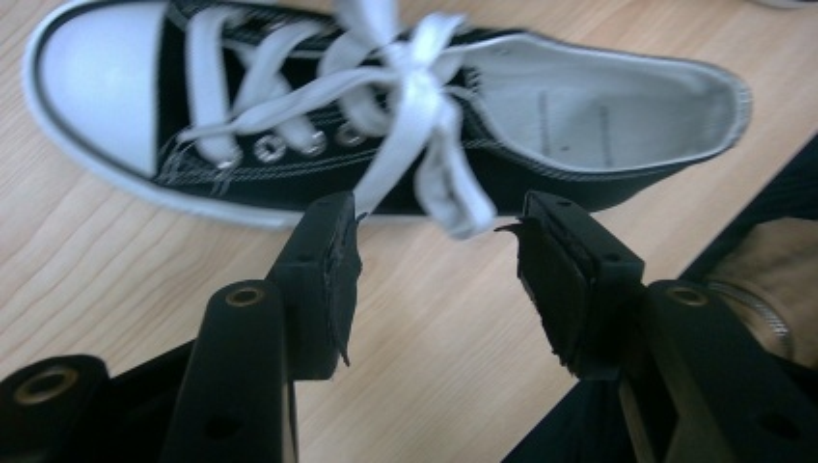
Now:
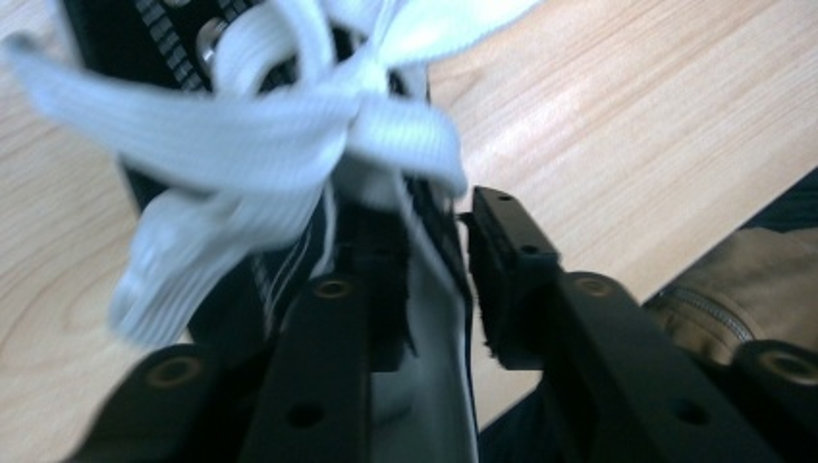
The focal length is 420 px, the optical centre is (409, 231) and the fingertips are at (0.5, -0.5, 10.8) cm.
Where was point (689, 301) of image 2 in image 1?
[719, 291]
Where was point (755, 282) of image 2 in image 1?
[780, 268]
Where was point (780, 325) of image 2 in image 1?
[805, 302]
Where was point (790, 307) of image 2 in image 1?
[814, 286]
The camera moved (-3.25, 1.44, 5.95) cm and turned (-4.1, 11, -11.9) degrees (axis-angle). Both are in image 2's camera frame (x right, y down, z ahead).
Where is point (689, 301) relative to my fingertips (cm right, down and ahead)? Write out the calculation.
Same point in image 1: (719, 291)
Lens distortion: small
Corrected for the turn = (719, 291) rotated by (4.1, -11, 11.9) degrees = (593, 303)
Shift in x = 593 - 689 = -96 px
Pixels from centre = 593 - 409 = 184 px
Depth = (focal length × move right - pixels from centre × move ahead) / shift = (420 × (-3.25) - 184 × 5.95) / (-96) = (-1365 - 1094.8) / (-96) = -2459.8 / (-96) = 25.6 cm
Right of the camera ≈ 17.3 cm
Down from the camera ≈ 4.3 cm
Offset = (right, down, depth) - fingertips = (17.3, 4.3, 25.6) - (0.5, -0.5, 10.8) = (16.8, 4.8, 14.8) cm
Would closing now pinch that exact spot? no
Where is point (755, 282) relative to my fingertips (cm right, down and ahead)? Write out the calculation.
Same point in image 1: (780, 268)
Lens distortion: small
Corrected for the turn = (780, 268) rotated by (4.1, -11, 11.9) degrees = (644, 293)
Shift in x = 644 - 755 = -111 px
Pixels from centre = 644 - 409 = 235 px
Depth = (focal length × move right - pixels from centre × move ahead) / shift = (420 × (-3.25) - 235 × 5.95) / (-111) = (-1365 - 1398.25) / (-111) = -2763.25 / (-111) = 24.9 cm
Right of the camera ≈ 20.7 cm
Down from the camera ≈ 3.0 cm
Offset = (right, down, depth) - fingertips = (20.7, 3.0, 24.9) - (0.5, -0.5, 10.8) = (20.2, 3.5, 14.1) cm
Would closing now pinch that exact spot? no
